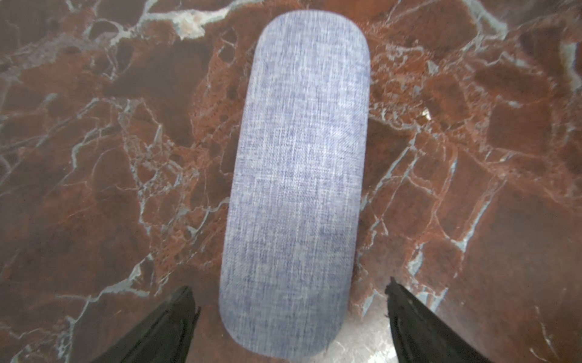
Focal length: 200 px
In the gripper's camera frame, the direction toward the cloth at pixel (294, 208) is up.
The cloth is at a depth of 89 mm.
